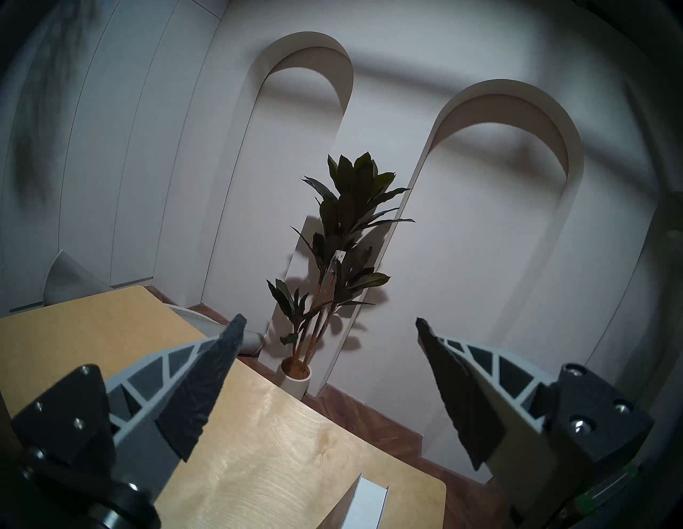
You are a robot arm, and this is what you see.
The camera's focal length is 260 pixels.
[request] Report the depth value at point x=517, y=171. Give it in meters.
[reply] 1.309
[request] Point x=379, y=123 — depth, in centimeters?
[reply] 135.4
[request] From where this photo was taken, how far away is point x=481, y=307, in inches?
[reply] 57.7
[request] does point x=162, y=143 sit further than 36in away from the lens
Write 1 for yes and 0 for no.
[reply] 1
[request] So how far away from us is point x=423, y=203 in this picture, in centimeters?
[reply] 151.5
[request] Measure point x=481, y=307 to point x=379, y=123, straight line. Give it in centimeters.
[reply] 119.8
